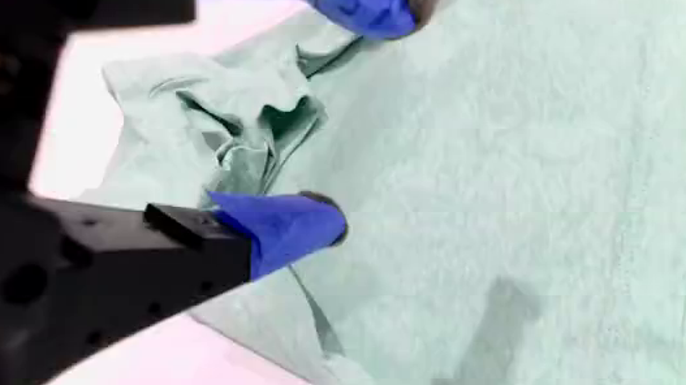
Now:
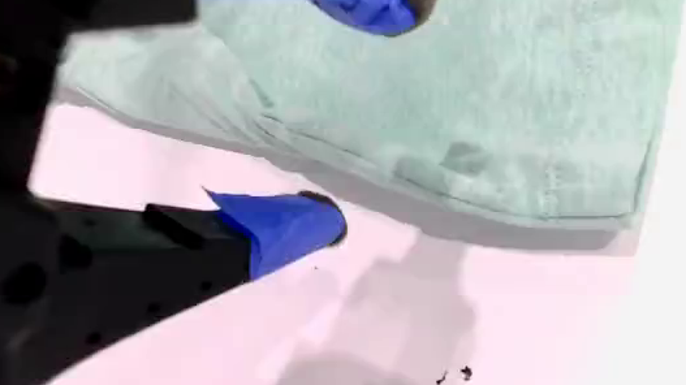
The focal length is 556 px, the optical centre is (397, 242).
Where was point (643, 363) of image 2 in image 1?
out of view
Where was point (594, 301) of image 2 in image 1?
out of view
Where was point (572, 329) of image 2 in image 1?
out of view
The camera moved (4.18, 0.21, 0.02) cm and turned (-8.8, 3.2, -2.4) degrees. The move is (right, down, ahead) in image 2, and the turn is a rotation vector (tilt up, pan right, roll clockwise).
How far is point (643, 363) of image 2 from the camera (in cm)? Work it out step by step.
In image 1: out of view, so can't triangulate
Depth by eye ≈ 11.9 cm
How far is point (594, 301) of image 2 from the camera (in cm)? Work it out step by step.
In image 1: out of view, so can't triangulate
Depth by eye ≈ 12.6 cm
